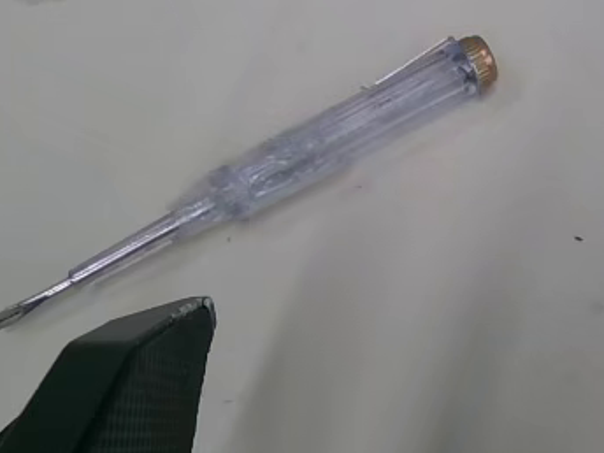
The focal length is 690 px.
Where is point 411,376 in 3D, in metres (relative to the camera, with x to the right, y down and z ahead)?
(0.023, 0.031, 0.140)

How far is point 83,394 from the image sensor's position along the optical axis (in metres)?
0.069

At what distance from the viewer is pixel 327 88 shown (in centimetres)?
16.9

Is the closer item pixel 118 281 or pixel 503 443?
pixel 503 443

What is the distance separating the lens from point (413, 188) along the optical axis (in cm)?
15.5

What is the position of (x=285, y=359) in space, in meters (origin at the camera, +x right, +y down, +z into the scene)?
(-0.003, 0.028, 0.148)

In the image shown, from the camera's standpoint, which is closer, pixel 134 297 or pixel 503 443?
pixel 503 443

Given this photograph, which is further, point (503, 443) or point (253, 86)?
point (253, 86)

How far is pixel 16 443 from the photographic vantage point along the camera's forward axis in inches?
2.53

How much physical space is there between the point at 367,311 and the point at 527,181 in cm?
4.6

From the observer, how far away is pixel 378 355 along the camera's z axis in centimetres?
14.3

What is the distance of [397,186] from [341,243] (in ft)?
0.059

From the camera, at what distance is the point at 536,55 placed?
15.9 centimetres

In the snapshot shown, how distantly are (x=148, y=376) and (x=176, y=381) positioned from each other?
0.011 meters

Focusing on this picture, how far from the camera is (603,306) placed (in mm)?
135

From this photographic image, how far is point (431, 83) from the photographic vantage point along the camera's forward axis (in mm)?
156

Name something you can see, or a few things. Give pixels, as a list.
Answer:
- clear screwdriver (288, 162)

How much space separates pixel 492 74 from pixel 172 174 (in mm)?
79
